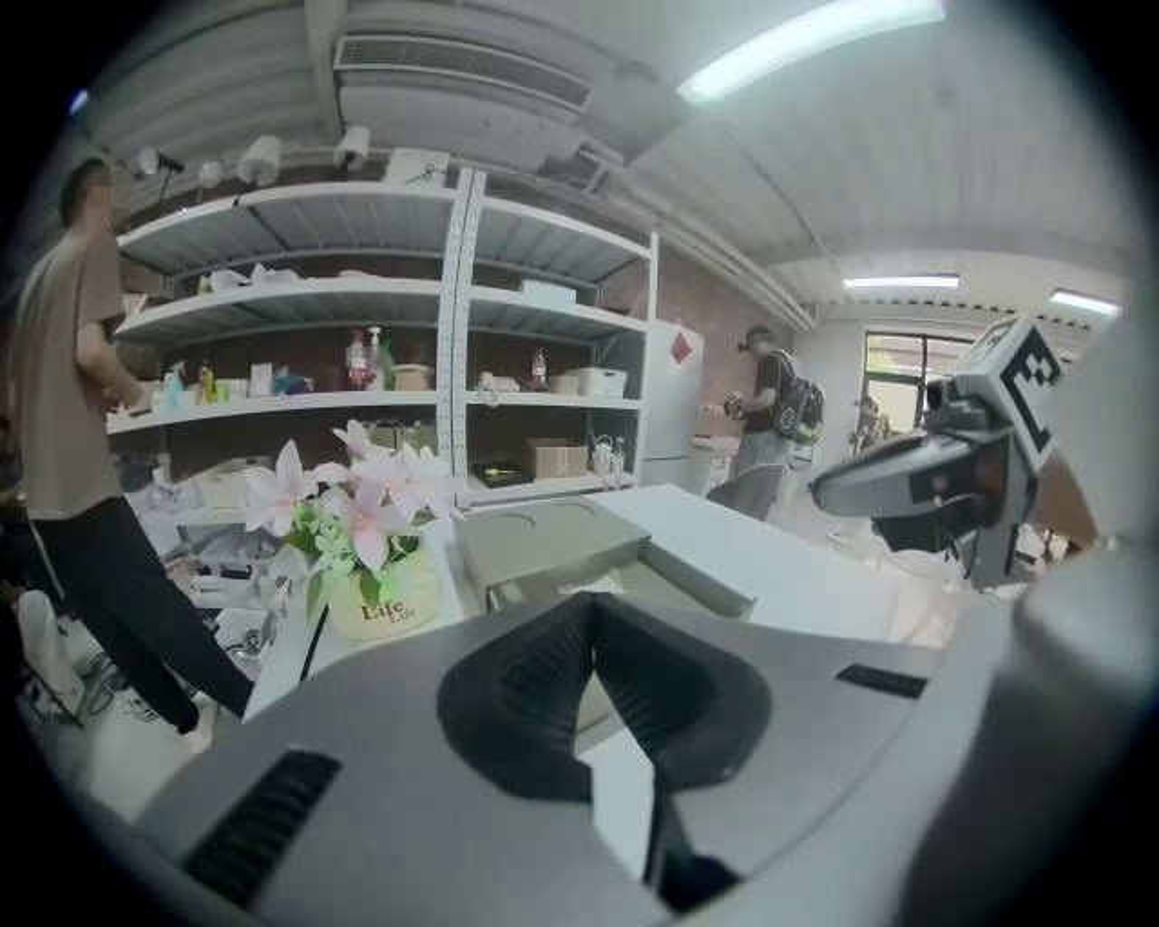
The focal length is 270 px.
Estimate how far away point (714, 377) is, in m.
2.698
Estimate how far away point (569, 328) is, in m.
1.499
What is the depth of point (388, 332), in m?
1.258
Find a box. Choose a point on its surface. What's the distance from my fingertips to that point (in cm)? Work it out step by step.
Where the fingertips would meet: pixel (601, 588), depth ≈ 11.0 cm
Box: pixel (549, 458), depth ≈ 133.6 cm
Forward = object depth − fingertip depth = 133.6 − 11.0 = 122.6 cm
Right of the fingertips ≈ -17.1 cm
Down from the fingertips ≈ -7.3 cm
Straight-line distance = √(forward² + right² + down²) = √(122.6² + (-17.1)² + (-7.3)²) = 124.0 cm
